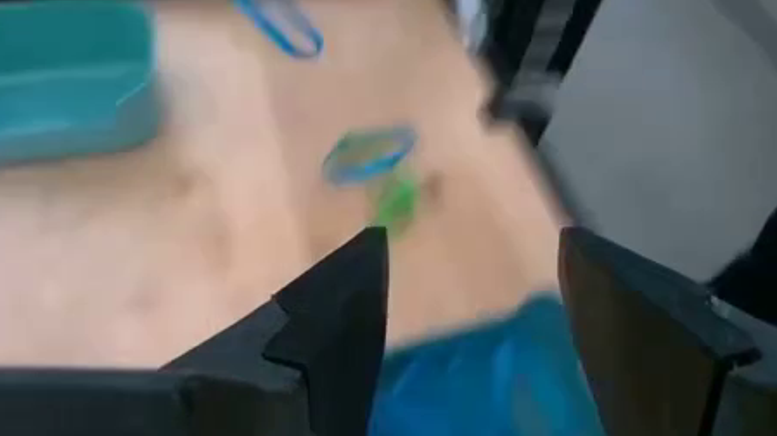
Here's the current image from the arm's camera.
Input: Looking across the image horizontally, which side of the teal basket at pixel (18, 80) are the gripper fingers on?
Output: right
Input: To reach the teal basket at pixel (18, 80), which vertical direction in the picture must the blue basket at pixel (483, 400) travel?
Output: up
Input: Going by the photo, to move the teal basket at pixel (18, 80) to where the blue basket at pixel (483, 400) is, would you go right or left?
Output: right
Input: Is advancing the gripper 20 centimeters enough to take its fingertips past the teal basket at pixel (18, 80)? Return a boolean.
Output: false
